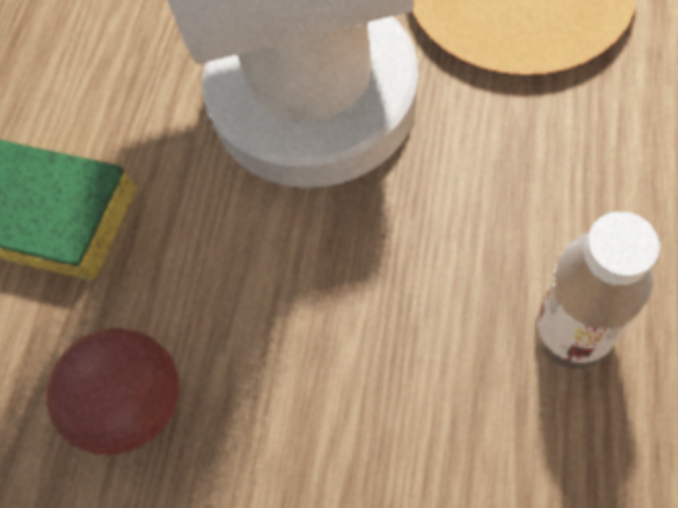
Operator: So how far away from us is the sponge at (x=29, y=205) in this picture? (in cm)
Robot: 47.6 cm
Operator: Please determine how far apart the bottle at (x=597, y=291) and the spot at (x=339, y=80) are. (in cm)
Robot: 20.1 cm
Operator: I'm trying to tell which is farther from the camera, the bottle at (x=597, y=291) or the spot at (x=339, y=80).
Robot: the spot at (x=339, y=80)
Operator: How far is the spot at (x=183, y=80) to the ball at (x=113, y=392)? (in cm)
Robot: 24.5 cm
